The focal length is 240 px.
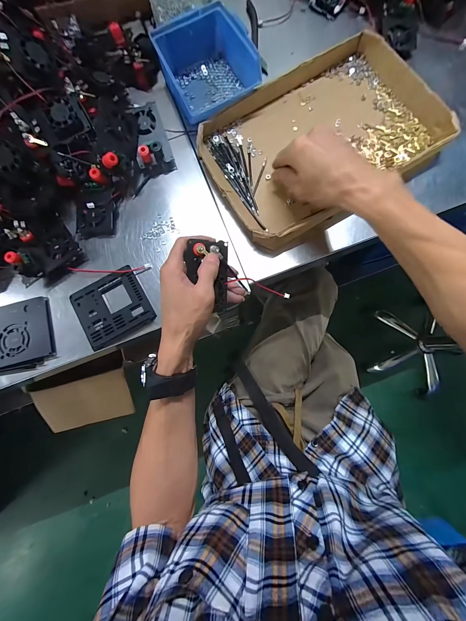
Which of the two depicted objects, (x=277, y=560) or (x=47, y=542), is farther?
(x=47, y=542)

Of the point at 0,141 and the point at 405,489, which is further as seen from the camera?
the point at 405,489

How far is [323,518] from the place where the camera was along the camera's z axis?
26.3cm

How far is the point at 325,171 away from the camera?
10.62 inches

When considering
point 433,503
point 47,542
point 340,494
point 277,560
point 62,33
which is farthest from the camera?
point 47,542

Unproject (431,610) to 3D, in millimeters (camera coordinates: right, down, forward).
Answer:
(130, 197, 159)

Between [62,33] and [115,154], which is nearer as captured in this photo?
[115,154]

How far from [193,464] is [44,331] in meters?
0.280

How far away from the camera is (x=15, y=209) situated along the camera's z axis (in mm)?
353

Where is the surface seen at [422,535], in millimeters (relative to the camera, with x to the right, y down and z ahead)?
(174, 206, 222)

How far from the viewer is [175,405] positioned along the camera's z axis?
30.4 cm

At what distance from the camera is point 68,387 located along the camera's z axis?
81.9cm

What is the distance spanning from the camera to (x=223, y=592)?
0.197 metres

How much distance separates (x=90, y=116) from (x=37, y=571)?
6.479ft

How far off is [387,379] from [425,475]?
1.268 feet

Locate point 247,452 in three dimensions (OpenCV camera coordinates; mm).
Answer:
(26, 245, 419)

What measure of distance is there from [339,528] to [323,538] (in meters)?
0.022

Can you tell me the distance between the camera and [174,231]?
0.369m

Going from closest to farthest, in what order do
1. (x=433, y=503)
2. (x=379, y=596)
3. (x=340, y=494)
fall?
(x=379, y=596), (x=340, y=494), (x=433, y=503)

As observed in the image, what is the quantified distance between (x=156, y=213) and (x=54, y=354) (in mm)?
253

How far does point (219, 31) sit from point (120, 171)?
0.902 ft

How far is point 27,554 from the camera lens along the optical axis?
1124 millimetres

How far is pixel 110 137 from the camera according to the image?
339 millimetres
